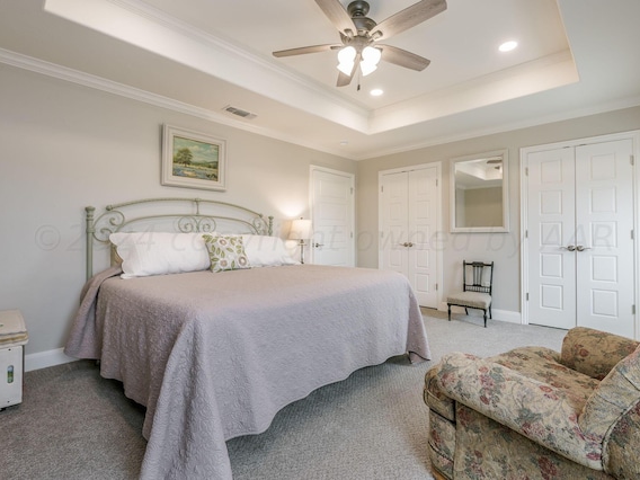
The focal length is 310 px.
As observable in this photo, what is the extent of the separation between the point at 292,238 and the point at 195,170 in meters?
1.50

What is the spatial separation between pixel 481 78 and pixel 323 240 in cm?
297

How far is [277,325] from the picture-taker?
166 centimetres

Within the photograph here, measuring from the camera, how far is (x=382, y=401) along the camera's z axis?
2052 mm

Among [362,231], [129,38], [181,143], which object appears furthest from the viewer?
[362,231]

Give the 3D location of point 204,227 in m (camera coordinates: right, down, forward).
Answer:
(-1.33, -0.15, 3.60)

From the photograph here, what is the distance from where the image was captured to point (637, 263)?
128 inches

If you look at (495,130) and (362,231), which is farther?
(362,231)

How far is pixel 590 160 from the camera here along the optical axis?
11.5ft

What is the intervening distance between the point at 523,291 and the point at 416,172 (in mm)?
2219

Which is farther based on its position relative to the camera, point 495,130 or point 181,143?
point 495,130

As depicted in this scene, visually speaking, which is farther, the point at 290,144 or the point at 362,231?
the point at 362,231

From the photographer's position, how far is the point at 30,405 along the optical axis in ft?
6.60

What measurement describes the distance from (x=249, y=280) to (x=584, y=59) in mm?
3241

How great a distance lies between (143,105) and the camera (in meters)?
3.15

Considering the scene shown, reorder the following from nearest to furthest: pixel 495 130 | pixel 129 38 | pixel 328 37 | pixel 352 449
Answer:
pixel 352 449, pixel 129 38, pixel 328 37, pixel 495 130

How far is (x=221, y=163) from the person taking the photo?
371 centimetres

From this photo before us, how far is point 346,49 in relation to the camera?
2.29 meters

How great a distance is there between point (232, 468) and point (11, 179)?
8.94 feet

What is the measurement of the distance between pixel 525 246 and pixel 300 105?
3.26 metres

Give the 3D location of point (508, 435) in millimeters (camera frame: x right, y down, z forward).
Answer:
(700, 725, 1154)

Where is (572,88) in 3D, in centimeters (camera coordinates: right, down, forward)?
(246, -148, 302)

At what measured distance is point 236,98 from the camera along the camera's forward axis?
10.7 feet
